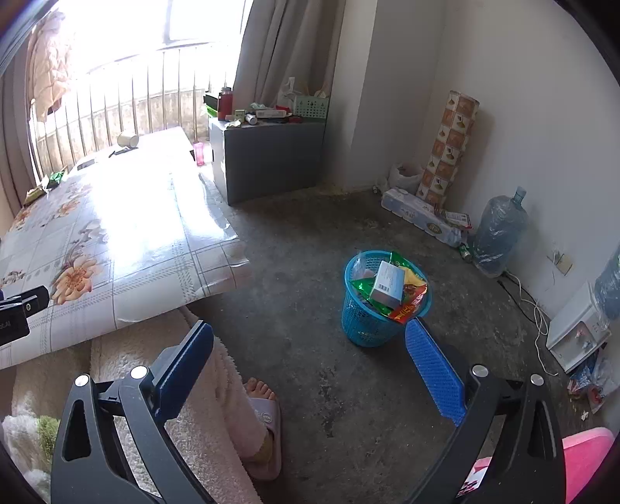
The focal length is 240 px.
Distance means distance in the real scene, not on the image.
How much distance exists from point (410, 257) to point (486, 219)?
0.482 metres

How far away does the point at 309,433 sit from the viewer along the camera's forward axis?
19.10 inches

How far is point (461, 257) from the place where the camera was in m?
1.085

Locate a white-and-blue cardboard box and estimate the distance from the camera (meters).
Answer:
(387, 289), 0.527 meters

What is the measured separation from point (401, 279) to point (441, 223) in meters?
0.774

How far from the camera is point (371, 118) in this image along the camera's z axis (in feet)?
3.709

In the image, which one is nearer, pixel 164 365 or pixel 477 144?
pixel 164 365

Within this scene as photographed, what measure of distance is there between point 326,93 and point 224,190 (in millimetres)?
829

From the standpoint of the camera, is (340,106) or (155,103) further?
(155,103)

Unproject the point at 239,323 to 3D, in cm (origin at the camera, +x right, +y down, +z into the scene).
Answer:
(-21.4, 21.0, 70.7)

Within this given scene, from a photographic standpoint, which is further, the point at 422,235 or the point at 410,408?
the point at 422,235

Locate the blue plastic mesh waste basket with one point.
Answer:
(358, 321)

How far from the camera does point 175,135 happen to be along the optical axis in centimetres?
75.6

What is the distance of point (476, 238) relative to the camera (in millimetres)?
1046

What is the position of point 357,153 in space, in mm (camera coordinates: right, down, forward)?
(287, -587, 1263)

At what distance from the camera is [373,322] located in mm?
564

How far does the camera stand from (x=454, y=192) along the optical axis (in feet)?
4.162

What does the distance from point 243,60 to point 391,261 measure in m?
1.256

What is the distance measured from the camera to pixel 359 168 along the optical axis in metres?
1.341
